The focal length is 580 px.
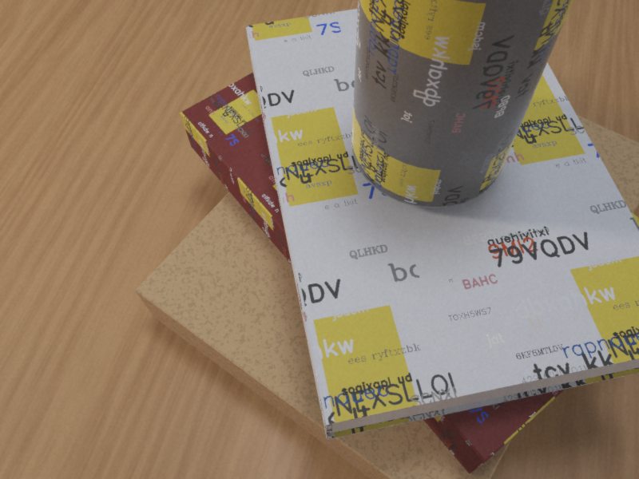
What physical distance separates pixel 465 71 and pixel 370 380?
0.108 meters

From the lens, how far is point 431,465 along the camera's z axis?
0.244 m

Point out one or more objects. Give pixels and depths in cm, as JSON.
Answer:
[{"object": "book", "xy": [446, 269], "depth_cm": 22.6}]

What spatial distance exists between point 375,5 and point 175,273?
17.2 cm

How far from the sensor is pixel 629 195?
309 mm

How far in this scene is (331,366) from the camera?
0.208m

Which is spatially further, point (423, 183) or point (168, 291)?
point (168, 291)

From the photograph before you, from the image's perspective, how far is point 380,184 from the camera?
0.775 ft

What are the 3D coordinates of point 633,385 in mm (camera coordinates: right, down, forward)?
(160, 74, 295)

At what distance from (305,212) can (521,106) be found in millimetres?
93

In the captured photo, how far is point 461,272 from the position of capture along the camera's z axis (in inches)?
8.88

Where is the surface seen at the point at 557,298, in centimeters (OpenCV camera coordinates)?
(9.0, 2.3, 21.9)

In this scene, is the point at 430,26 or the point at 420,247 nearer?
the point at 430,26

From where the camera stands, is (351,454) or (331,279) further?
(351,454)

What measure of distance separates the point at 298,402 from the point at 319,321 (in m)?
0.060

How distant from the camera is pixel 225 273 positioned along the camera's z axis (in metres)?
0.291

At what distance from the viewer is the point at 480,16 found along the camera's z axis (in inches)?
6.07

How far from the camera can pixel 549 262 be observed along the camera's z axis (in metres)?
0.227
